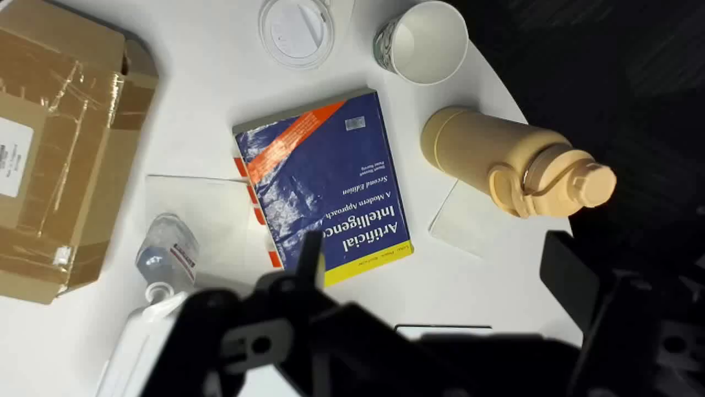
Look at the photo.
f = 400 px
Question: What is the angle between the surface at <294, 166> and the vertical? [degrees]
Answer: 87

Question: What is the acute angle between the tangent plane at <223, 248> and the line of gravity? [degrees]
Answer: 89

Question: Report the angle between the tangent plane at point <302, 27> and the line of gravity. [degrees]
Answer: 89

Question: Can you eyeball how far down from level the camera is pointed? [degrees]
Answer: 65

